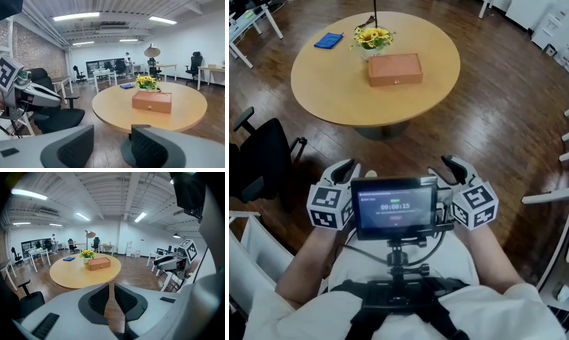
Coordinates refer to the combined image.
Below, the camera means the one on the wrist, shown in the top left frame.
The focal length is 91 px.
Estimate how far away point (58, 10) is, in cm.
205.8
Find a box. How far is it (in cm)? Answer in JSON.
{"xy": [152, 102], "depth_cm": 49.2}
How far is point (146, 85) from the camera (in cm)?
71.8
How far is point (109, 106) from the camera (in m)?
0.65
